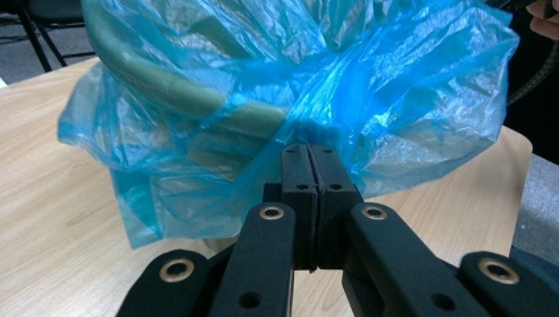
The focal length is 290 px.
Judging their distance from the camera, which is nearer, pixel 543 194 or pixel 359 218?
pixel 359 218

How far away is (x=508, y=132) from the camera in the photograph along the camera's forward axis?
45.2 centimetres

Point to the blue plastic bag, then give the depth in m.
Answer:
(397, 86), 0.146 m

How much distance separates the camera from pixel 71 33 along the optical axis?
1526 mm

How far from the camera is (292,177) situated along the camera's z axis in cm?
8.8

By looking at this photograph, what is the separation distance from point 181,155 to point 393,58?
0.411ft

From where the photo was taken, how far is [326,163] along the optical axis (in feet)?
0.319

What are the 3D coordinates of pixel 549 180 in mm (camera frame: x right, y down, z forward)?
(1190, 94, 1255)

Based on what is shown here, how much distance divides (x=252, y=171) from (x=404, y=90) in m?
0.087

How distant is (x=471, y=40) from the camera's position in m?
0.163

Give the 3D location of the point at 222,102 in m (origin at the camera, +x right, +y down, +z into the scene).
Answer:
(-0.026, -0.025, 0.129)

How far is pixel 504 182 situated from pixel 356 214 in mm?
411

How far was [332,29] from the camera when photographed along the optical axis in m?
0.183

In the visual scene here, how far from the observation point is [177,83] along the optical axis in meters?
0.125

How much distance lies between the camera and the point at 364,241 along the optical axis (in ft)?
0.214

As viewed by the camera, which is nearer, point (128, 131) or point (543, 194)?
point (128, 131)

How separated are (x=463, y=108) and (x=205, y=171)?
13.9 centimetres
